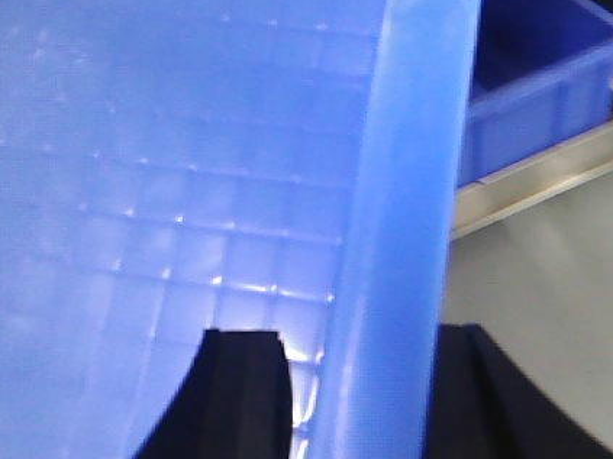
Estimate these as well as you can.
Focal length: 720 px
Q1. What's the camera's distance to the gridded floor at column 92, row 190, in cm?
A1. 27.9

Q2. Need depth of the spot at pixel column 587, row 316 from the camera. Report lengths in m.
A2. 1.019

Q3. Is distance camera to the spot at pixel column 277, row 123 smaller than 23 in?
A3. yes

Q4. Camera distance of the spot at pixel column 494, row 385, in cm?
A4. 9.4

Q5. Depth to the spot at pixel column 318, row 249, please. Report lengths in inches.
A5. 10.8

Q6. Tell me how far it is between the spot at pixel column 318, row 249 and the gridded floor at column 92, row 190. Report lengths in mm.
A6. 89

